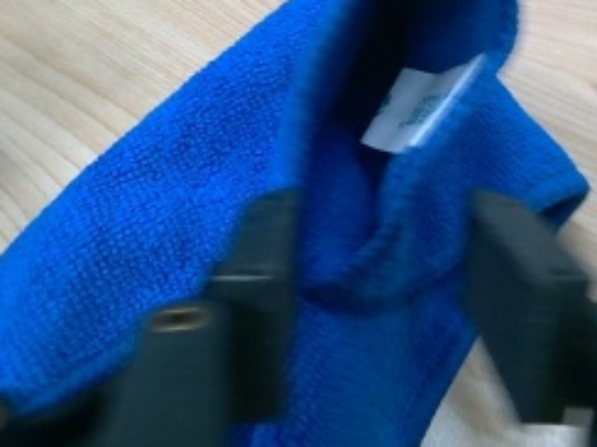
Query: what is distance between point (426,318) and point (483,262)
Give it in inches.
Result: 1.3in
Query: what is distance between point (6,162) and point (519,125)
Give it in inches.
Result: 7.8in
Query: what is distance between point (258,255) and point (106,42)
Give it in inches.
Result: 8.7in
Query: Nearer to camera: point (483,262), or point (6,162)?
Result: point (483,262)
Query: which is deeper point (106,42) or point (519,125)
Result: point (106,42)
Query: Point (426,318) vs point (152,106): is the first one nearer the camera? Answer yes or no.
Result: yes
Query: Looking at this photo, what's the depth of point (258,255) (inches)?
Result: 3.0in
